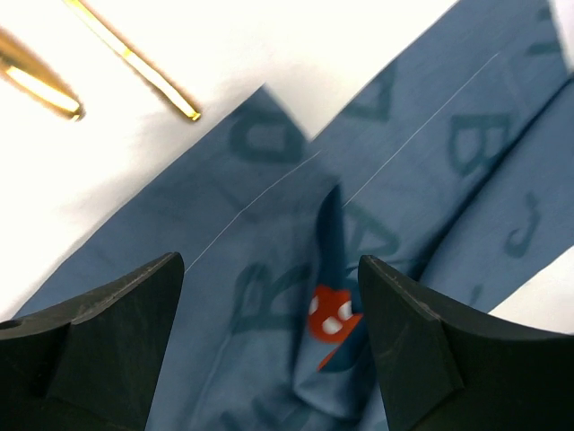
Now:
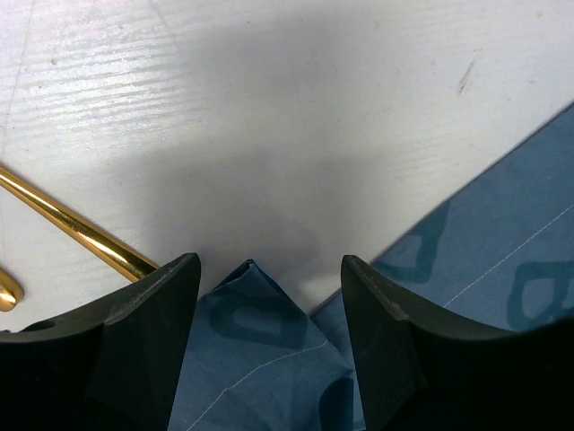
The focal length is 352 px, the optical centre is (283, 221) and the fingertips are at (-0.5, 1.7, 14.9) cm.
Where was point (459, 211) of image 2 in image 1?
[404, 65]
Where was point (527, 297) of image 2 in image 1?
[460, 144]
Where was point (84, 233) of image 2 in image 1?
[131, 57]
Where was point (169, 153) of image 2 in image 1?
out of view
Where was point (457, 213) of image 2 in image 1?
[403, 67]
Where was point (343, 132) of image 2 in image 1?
out of view
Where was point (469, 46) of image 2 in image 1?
out of view
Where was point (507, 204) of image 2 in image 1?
[436, 62]
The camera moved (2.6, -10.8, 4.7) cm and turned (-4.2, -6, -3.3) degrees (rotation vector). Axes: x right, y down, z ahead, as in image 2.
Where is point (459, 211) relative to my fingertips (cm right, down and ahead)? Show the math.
In image 1: (404, 65)
Lens distortion: small
With the camera's turn undone = (404, 65) rotated by (4.2, 6, 3.3) degrees = (463, 34)
Parallax in y = 34 - 211 = -177 px
Pixels from centre = 34 - 221 = -187 px
Depth = (focal length * move down - pixels from centre * move ahead) / parallax = (352 * (-10.8) - (-187) * 4.7) / (-177) = (-3801.6 - (-878.9)) / (-177) = -2922.7 / (-177) = 16.5 cm
Right of the camera ≈ 8.4 cm
Down from the camera ≈ -0.5 cm
From the fingertips = (right, down, depth) - fingertips = (8.4, -0.5, 16.5) - (-0.5, 1.7, 14.9) = (8.9, -2.2, 1.6) cm
Between the fingers? no
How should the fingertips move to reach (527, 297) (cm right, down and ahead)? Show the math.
In image 1: (460, 144)
Lens distortion: small
With the camera's turn undone = (460, 144) rotated by (4.2, 6, 3.3) degrees = (518, 123)
Parallax in y = 123 - 297 = -174 px
Pixels from centre = 123 - 221 = -98 px
Depth = (focal length * move down - pixels from centre * move ahead) / parallax = (352 * (-10.8) - (-98) * 4.7) / (-174) = (-3801.6 - (-460.6)) / (-174) = -3341 / (-174) = 19.2 cm
Right of the camera ≈ 13.6 cm
Down from the camera ≈ 4.2 cm
From the fingertips = (right, down, depth) - fingertips = (13.6, 4.2, 19.2) - (-0.5, 1.7, 14.9) = (14.1, 2.5, 4.3) cm
Between the fingers? no
